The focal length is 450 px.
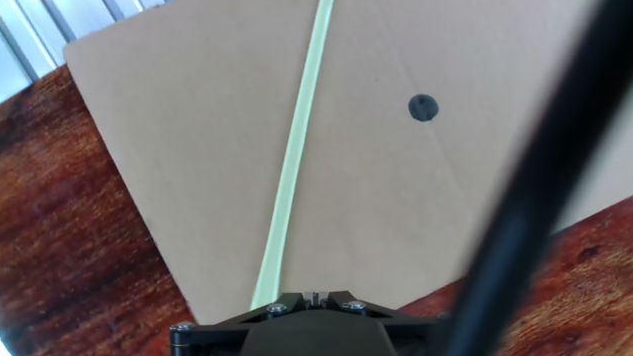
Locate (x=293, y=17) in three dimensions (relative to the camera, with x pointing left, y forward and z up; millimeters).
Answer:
(17, 344, 121)

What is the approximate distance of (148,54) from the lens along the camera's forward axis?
0.34 metres

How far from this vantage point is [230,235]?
34.8 cm

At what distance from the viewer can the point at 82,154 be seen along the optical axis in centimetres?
34.8

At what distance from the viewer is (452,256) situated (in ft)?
1.16

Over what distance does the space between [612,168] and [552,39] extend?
11.2 cm

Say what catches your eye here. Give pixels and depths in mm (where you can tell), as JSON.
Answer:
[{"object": "cardboard sheet", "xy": [195, 116], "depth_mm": 344}, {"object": "flyswatter handle", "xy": [294, 156], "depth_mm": 346}, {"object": "black cable", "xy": [537, 198]}]

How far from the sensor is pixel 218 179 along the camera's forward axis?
0.35 m

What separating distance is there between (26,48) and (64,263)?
0.544ft

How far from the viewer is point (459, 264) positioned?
0.35 m

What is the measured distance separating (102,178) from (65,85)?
0.244 ft

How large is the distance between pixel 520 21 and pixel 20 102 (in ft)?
1.27

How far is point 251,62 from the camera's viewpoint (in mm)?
344

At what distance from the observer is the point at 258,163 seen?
0.35m

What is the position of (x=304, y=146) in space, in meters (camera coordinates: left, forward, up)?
(0.009, 0.347, 0.024)
